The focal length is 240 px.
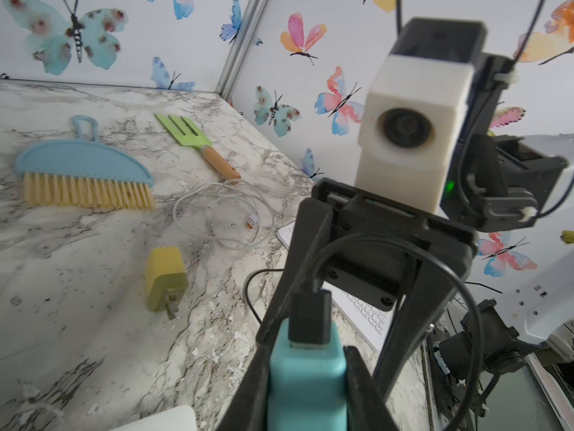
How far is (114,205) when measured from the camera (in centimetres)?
28.9

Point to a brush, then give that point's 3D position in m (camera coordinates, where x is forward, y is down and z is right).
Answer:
[83,168], at (0.301, -0.052, -0.238)

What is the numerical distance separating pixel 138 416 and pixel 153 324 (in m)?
0.07

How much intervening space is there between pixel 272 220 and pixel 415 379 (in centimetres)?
34.7

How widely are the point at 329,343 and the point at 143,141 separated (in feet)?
1.40

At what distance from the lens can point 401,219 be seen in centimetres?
12.5

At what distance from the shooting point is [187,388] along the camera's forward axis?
0.22 m

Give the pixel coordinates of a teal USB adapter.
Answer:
(307, 376)

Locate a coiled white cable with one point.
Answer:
(225, 212)

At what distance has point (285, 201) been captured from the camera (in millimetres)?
520

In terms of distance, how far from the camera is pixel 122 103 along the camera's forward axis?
42.9 centimetres

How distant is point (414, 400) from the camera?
1.158ft

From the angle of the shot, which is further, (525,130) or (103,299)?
(525,130)

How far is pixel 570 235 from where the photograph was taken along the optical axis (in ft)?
1.74

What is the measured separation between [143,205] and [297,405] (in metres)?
0.31

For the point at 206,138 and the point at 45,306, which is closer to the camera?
the point at 45,306

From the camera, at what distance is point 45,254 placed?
0.23 metres

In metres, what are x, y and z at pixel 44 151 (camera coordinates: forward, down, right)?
(0.287, -0.066, -0.268)

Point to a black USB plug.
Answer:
(309, 313)

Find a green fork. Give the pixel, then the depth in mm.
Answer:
(186,132), 472 mm

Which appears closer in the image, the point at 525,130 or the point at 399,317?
the point at 399,317

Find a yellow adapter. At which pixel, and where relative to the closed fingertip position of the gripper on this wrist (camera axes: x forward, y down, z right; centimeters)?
(165, 278), offset (13.6, 0.3, -11.7)

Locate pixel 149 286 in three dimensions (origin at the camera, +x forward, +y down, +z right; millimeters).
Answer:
(240, 64, -131)
